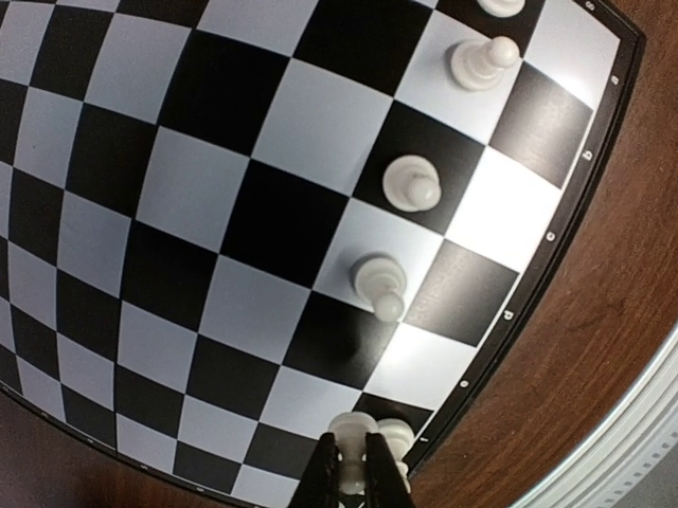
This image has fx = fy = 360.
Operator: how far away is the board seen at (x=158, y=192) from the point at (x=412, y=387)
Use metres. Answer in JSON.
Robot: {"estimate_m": 0.111}
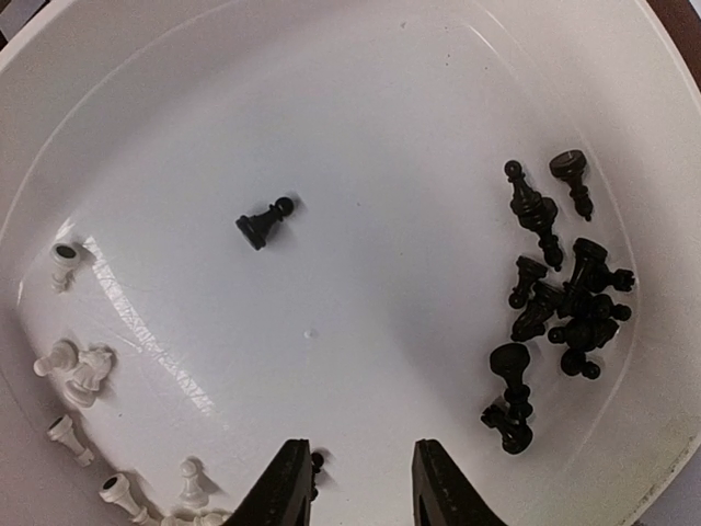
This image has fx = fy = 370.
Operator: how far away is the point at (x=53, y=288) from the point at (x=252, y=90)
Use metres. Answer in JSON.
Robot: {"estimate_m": 0.137}
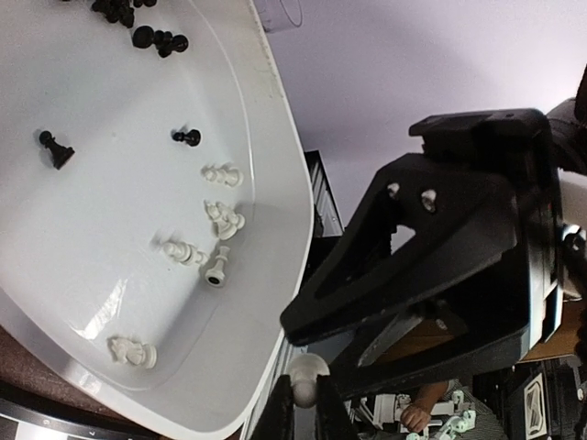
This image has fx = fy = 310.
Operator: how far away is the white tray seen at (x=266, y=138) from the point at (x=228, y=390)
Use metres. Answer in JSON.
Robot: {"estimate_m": 0.235}
